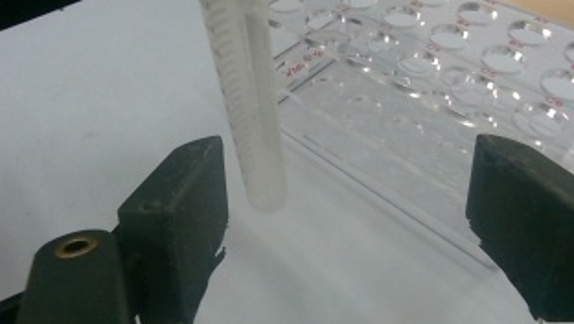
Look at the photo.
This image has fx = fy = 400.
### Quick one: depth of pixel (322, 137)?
That's 0.223 m.

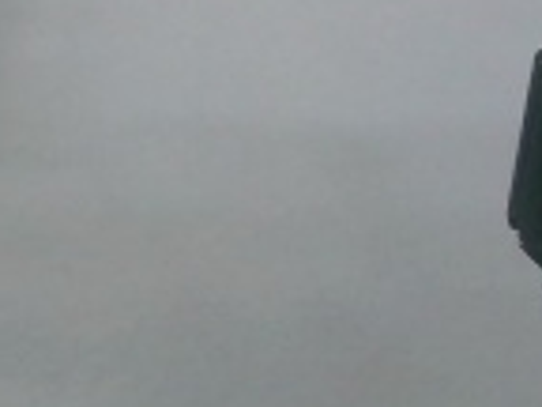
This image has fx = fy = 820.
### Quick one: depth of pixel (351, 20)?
That's 0.213 m.

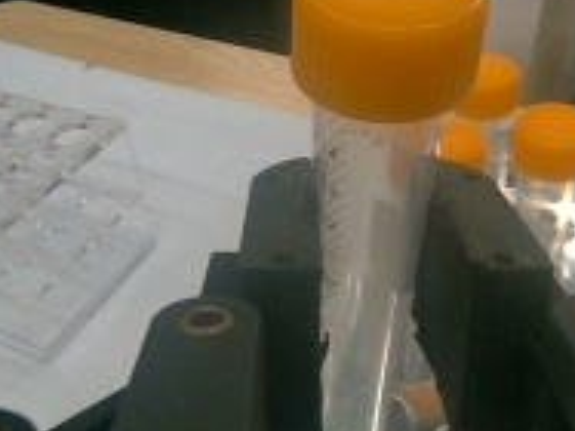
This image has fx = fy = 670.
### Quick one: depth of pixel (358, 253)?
That's 0.085 m.

